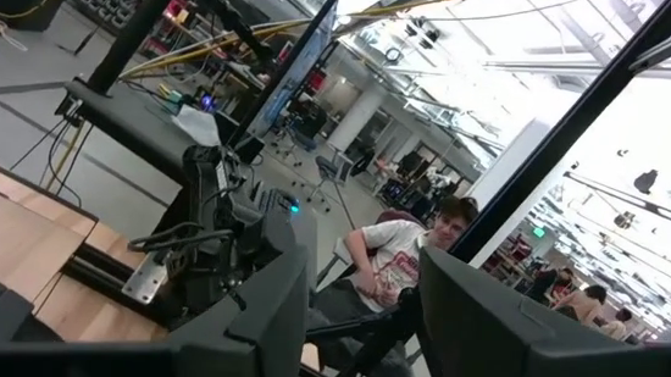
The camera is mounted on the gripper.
Work out how far the person at 394,245 is from the camera's viewpoint. Give it in m.
1.93 meters from the camera.
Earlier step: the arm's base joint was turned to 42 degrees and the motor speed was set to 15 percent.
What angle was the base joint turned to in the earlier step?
The base joint was turned to 42 degrees.
Can you tell me whether the spot at pixel 288,233 or the spot at pixel 267,61 is closer to the camera?
The nearer one is the spot at pixel 288,233.
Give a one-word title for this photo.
Workshop
depth of the spot at pixel 59,251
Give it in m.
0.45 meters from the camera.
From the camera's point of view, which is nearer: the spot at pixel 315,105 or the spot at pixel 114,86?
The spot at pixel 114,86 is nearer.
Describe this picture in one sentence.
A tilted view past dark gripper fingers shows a large, bright indoor workspace with black frames, cables and robotic equipment, a person in a white T-shirt sitting nearby and other people in the background.
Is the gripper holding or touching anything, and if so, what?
Nothing that can be seen.
